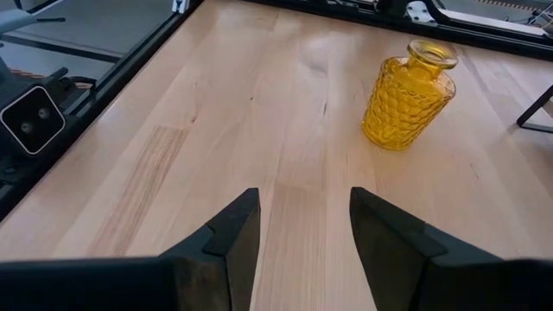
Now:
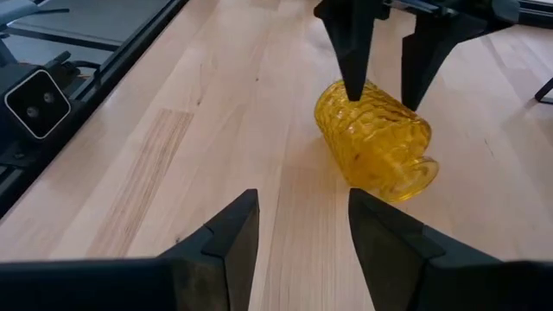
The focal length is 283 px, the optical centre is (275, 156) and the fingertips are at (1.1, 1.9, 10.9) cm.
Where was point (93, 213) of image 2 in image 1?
[84, 231]
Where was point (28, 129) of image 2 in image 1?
[21, 144]
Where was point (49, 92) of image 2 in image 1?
[45, 108]
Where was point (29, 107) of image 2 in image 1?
[24, 123]
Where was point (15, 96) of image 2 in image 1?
[10, 112]
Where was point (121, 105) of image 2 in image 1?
[116, 121]
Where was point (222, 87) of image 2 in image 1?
[217, 105]
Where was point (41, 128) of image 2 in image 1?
[34, 143]
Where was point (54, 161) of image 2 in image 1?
[45, 177]
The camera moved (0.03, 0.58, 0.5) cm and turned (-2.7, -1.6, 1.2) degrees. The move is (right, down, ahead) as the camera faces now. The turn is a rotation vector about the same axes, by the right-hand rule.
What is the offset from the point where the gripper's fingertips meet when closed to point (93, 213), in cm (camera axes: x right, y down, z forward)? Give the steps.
In image 1: (84, 231)
Lens distortion: small
Without the rotation = (84, 231) rotated by (2.7, 1.6, -1.2) degrees = (99, 219)
Disparity in x = 99 − 93 = 6 px, too small to triangulate
Estimated depth ≈ 20.2 cm
Right of the camera ≈ -13.2 cm
Down from the camera ≈ 4.1 cm
From the fingertips = (right, down, depth) − fingertips = (-13.2, 4.1, 20.2) − (1.1, 1.9, 10.9) = (-14.3, 2.2, 9.3) cm
Between the fingers? no
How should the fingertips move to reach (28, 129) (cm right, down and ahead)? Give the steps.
In image 1: (21, 144)
Lens distortion: small
Without the rotation = (21, 144) rotated by (2.7, 1.6, -1.2) degrees = (34, 136)
Disparity in y = 136 − 129 = 7 px, too small to triangulate
Estimated depth ≈ 21.1 cm
Right of the camera ≈ -18.7 cm
Down from the camera ≈ -2.1 cm
From the fingertips = (right, down, depth) − fingertips = (-18.7, -2.1, 21.1) − (1.1, 1.9, 10.9) = (-19.8, -4.0, 10.2) cm
Between the fingers? no
